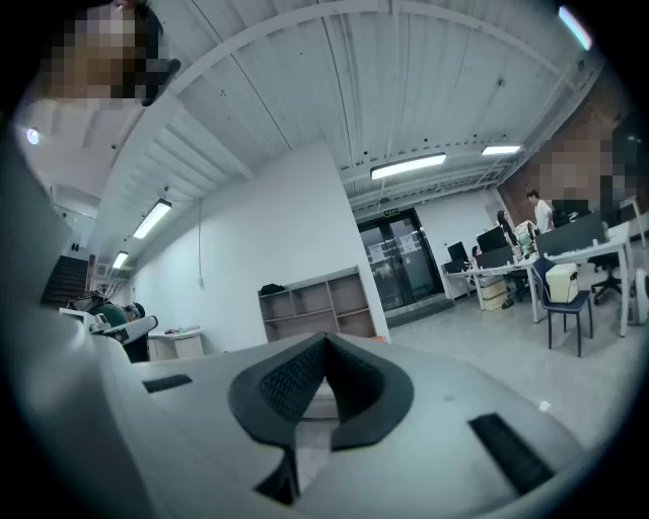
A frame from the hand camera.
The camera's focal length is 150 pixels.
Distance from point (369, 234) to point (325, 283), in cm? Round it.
310 cm.

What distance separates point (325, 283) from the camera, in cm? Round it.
127 cm.

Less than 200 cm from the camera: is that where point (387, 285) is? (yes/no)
No.

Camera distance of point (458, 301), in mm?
3033 mm.

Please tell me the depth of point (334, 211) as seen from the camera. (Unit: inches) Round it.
54 in.

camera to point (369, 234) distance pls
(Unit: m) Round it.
4.01 m.

